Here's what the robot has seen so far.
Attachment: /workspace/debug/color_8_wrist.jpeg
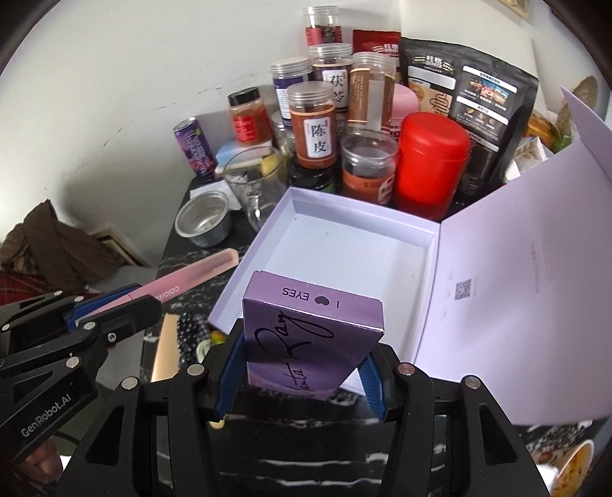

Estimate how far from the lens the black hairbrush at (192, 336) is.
23.8cm
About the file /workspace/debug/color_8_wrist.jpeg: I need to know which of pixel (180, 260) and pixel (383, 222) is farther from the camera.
Pixel (180, 260)
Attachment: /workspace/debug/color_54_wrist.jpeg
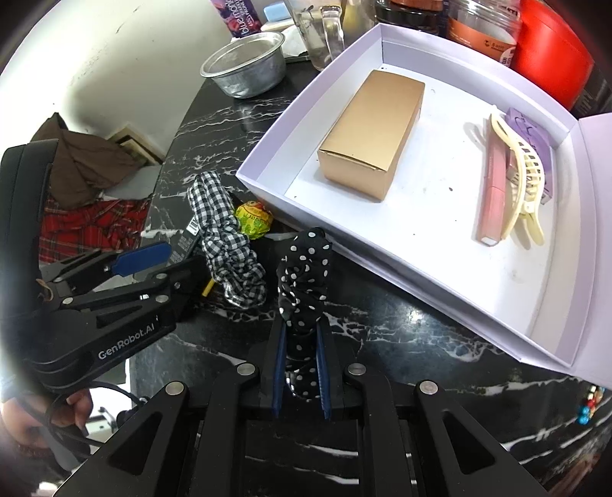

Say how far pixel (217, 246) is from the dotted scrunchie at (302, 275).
5.4cm
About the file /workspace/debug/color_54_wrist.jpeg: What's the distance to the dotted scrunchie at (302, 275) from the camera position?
11.5cm
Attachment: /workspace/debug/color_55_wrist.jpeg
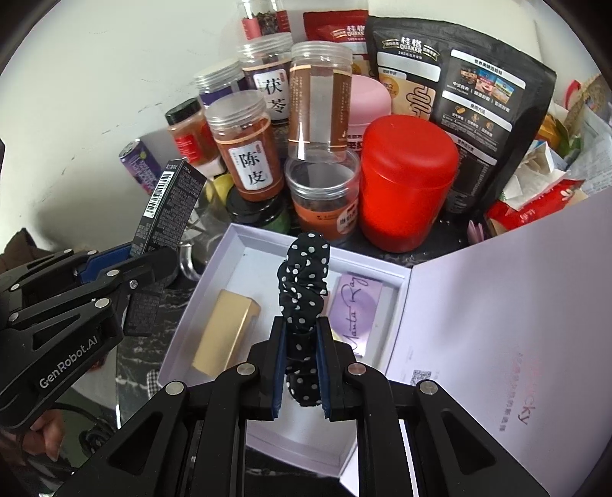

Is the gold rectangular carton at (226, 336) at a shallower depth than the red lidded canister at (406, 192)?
No
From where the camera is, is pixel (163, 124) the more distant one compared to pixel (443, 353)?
Yes
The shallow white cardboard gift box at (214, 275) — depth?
27.9cm
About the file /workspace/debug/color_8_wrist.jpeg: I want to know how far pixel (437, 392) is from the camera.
6.2cm
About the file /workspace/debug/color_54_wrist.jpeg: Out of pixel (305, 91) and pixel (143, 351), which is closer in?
Pixel (305, 91)
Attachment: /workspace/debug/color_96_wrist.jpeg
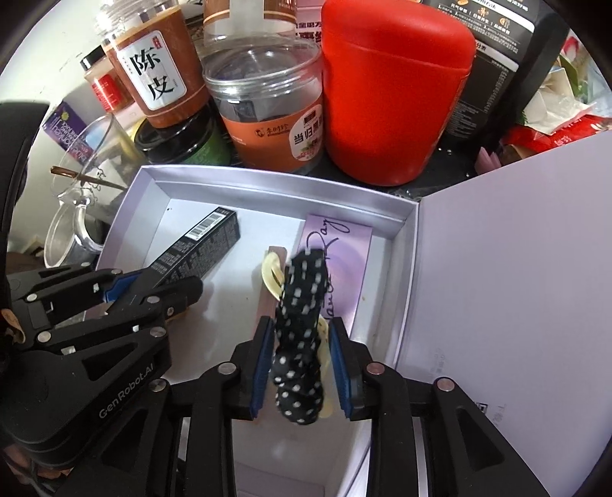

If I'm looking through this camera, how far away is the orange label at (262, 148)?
16.0cm
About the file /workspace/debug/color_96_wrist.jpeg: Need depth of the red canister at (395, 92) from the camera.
10.2cm
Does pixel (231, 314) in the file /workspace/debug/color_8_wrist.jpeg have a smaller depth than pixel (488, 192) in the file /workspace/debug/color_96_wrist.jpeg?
No
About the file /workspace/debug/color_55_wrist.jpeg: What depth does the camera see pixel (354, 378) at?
7.1cm
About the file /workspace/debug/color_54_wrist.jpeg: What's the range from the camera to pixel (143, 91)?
38.4cm
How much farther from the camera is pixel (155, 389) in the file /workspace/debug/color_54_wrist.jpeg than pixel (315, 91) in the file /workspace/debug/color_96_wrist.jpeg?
4.2cm
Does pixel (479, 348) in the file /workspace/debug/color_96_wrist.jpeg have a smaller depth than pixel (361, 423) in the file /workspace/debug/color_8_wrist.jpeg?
Yes
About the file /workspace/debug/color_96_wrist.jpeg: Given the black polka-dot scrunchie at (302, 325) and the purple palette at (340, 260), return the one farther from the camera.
The purple palette
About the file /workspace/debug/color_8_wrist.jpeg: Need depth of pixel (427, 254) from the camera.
30.2cm
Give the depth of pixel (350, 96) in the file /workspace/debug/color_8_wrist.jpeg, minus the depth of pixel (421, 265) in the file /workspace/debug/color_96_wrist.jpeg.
12.9cm
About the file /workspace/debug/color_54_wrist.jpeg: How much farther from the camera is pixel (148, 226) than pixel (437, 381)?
9.3cm
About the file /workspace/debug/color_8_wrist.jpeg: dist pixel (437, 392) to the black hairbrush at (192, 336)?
24.9cm
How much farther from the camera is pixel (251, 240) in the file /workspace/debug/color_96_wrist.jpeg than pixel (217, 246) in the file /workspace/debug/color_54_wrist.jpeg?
5.7cm
